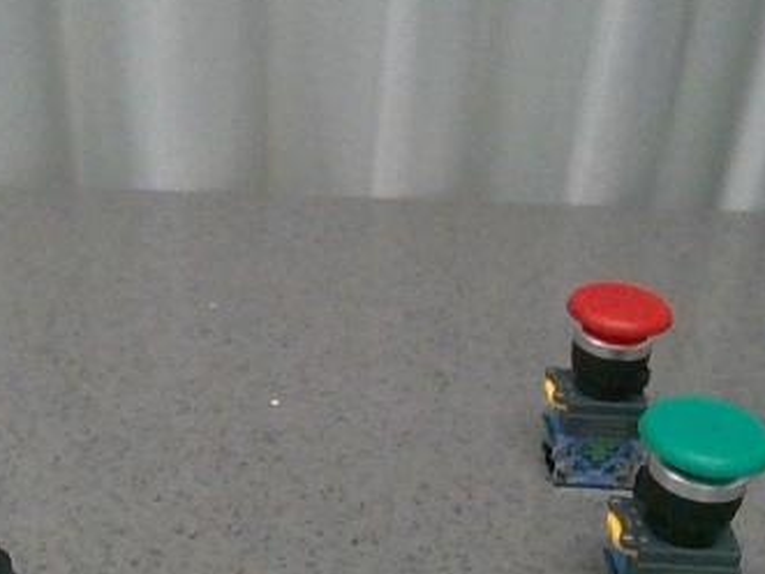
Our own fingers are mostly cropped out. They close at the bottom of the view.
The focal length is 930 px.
Horizontally speaking, is the green-capped button at [703, 436] right of the tool tip?
a. No
b. Yes
Answer: b.
Along the approach axis only, how far from the fingertips to the green-capped button at [703, 436]?
a. 145 mm
b. 71 mm
Answer: a.
